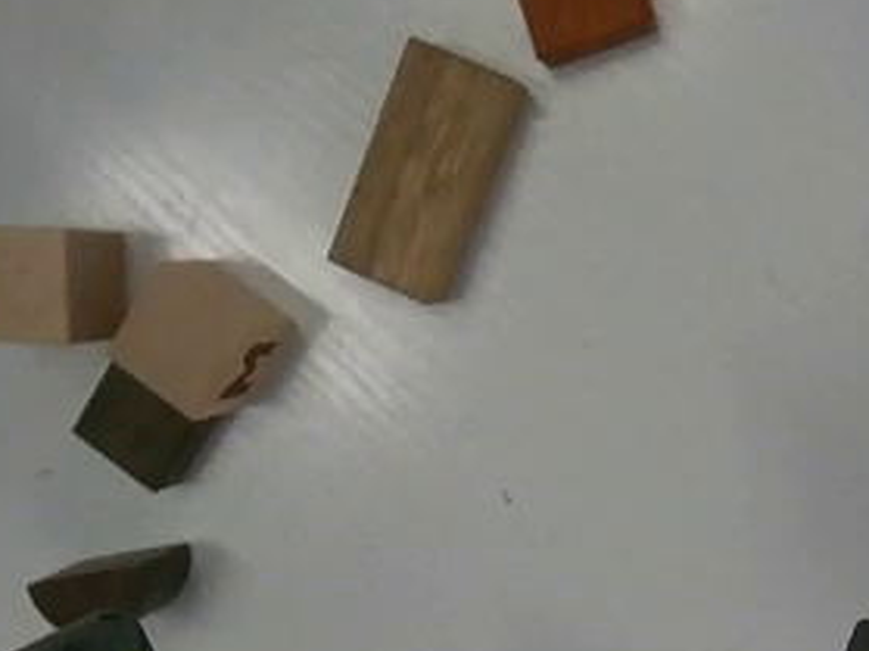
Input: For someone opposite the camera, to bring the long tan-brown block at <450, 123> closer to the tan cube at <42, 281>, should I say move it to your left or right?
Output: right
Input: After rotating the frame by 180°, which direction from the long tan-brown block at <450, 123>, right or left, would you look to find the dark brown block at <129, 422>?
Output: right
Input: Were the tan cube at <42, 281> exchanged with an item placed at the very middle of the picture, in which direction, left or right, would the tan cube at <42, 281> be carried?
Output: right
